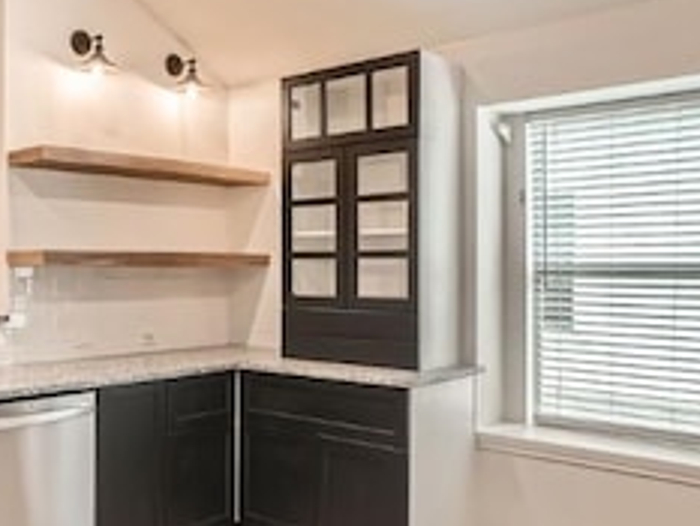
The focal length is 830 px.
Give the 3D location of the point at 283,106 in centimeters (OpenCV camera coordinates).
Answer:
(-37, -80, 425)

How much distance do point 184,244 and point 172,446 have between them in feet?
4.08

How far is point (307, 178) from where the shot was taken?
13.9ft

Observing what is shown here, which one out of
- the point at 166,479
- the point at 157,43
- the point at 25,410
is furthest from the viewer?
the point at 157,43

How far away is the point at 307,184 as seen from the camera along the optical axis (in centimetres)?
425

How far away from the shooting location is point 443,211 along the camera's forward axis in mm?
3944

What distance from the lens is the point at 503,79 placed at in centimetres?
394

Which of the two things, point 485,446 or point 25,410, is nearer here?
point 25,410

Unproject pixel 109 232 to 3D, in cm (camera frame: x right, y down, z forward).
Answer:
(-124, -15, 406)

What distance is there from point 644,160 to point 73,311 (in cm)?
269

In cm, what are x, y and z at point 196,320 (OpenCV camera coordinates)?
(-89, 32, 461)

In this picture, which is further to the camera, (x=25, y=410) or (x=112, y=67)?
(x=112, y=67)

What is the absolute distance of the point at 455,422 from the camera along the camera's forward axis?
3887 mm

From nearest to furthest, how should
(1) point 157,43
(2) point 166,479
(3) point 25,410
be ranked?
(3) point 25,410 → (2) point 166,479 → (1) point 157,43

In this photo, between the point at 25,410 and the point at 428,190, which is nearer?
the point at 25,410

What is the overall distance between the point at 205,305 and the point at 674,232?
2327 millimetres

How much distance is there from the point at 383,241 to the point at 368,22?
1032 millimetres

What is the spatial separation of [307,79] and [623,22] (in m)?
1.39

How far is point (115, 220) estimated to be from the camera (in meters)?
4.09

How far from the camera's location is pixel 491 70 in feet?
13.0

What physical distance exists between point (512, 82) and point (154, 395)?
2110 millimetres

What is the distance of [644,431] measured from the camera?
3.97 metres

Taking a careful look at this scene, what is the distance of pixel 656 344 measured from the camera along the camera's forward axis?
396 centimetres
